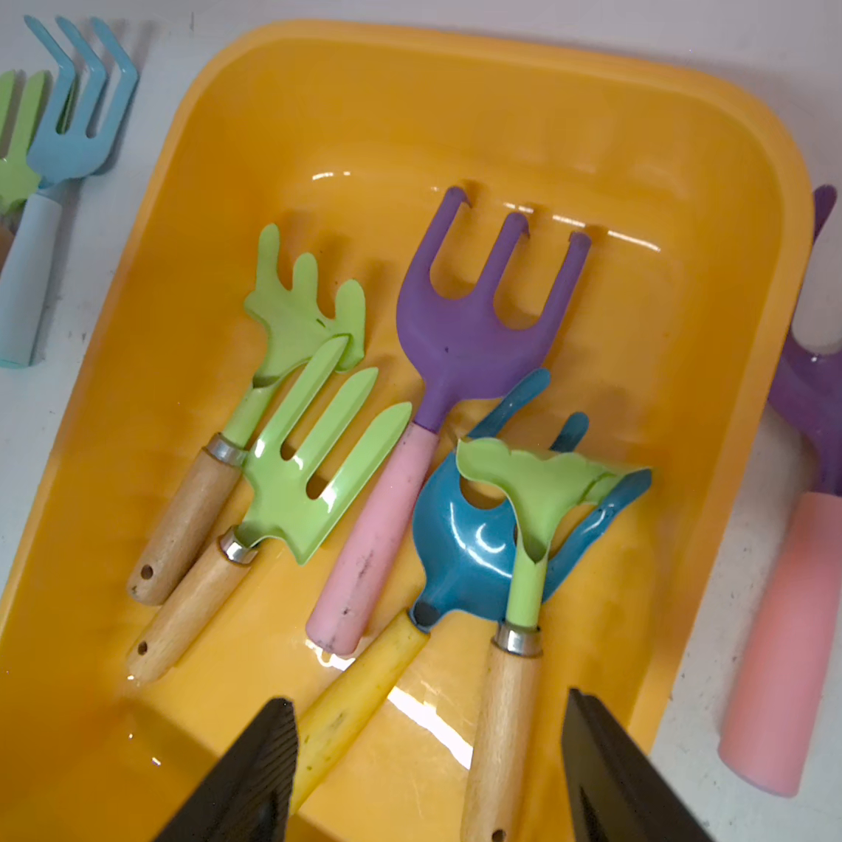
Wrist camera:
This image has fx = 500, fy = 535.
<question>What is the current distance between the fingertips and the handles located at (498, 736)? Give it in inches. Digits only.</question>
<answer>5.1</answer>
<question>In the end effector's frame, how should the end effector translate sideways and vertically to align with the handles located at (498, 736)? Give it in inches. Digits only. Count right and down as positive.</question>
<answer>(0.9, 4.2)</answer>
